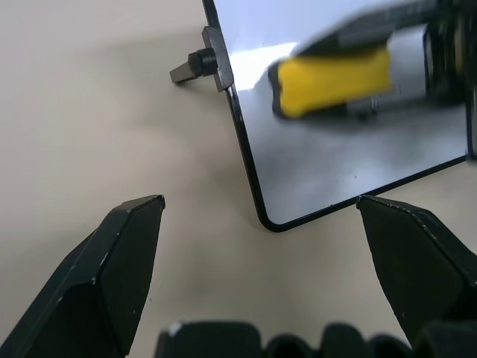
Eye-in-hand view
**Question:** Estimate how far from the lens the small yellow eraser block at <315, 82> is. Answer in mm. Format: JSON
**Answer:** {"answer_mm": 177}

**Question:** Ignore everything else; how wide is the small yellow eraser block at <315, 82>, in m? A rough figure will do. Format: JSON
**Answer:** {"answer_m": 0.03}

